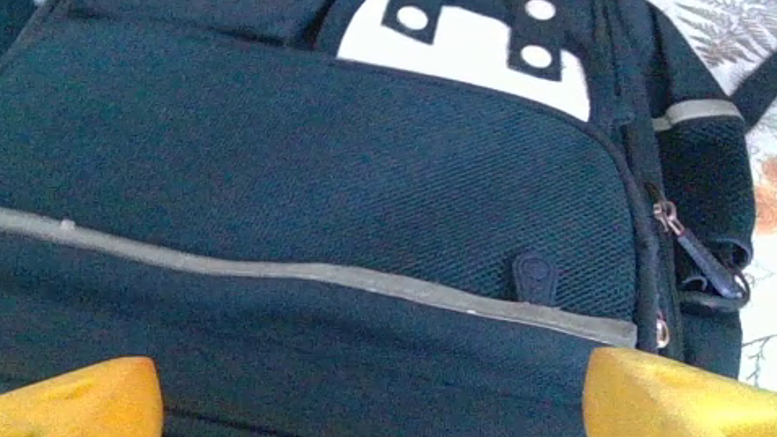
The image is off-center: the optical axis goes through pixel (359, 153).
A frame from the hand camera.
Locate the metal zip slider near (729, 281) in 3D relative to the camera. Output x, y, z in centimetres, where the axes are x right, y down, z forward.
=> (14.3, 5.0, 24.3)
